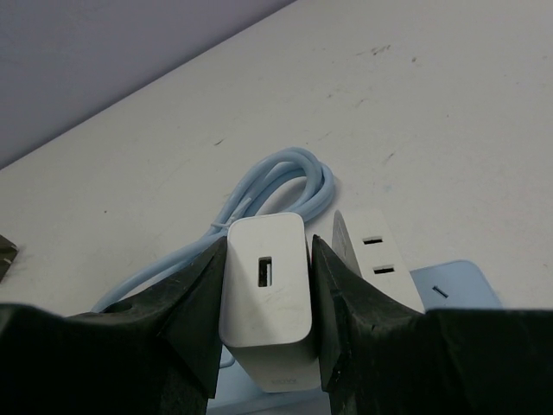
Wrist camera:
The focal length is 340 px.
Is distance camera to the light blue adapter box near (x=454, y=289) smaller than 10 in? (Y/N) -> Y
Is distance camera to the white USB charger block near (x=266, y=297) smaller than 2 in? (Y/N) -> N
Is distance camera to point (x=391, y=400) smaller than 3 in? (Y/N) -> Y
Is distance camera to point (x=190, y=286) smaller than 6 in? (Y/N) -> Y
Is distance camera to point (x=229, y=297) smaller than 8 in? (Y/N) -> Y
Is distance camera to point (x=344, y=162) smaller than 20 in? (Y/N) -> Y
